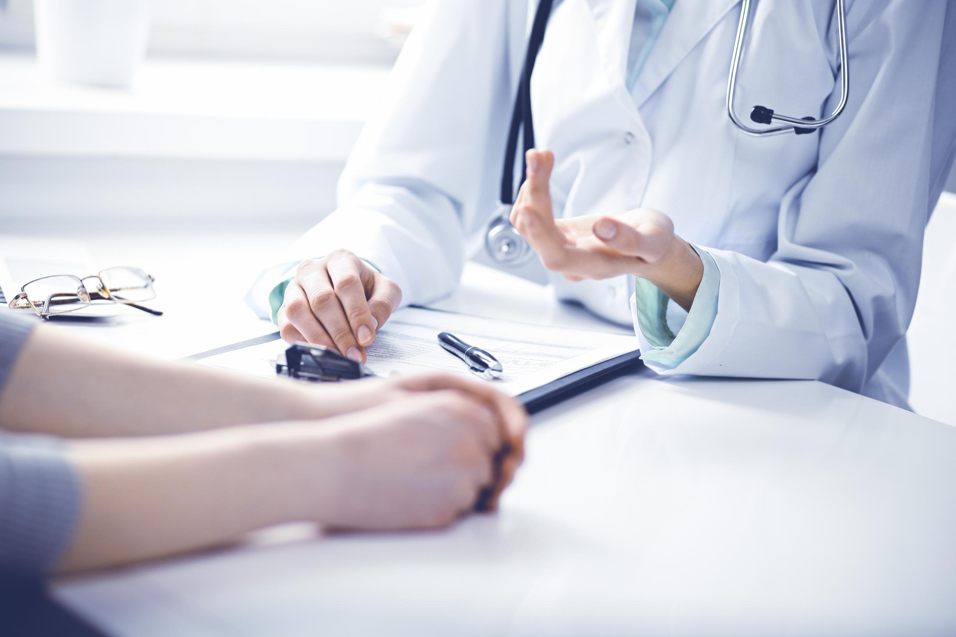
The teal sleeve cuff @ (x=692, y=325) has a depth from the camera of 0.88 metres.
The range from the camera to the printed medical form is 0.92 metres.
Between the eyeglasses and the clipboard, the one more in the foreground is the clipboard.
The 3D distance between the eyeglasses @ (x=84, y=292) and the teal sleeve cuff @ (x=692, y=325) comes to 0.49 metres.
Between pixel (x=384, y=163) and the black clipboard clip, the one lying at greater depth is pixel (x=384, y=163).
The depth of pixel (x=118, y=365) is 0.65 metres.
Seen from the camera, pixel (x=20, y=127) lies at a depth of 1.15 metres.
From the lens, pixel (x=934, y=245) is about 1.09 metres away.
